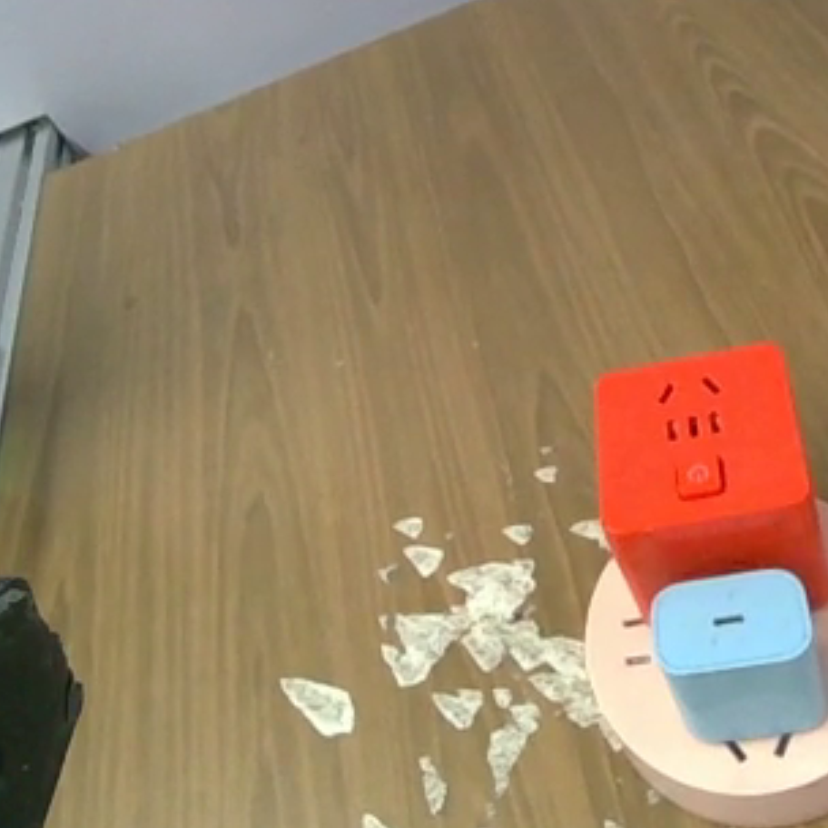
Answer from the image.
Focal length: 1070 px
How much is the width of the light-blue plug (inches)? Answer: Something like 1.6 inches.
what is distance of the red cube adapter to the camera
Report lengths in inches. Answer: It's roughly 11.7 inches from the lens.
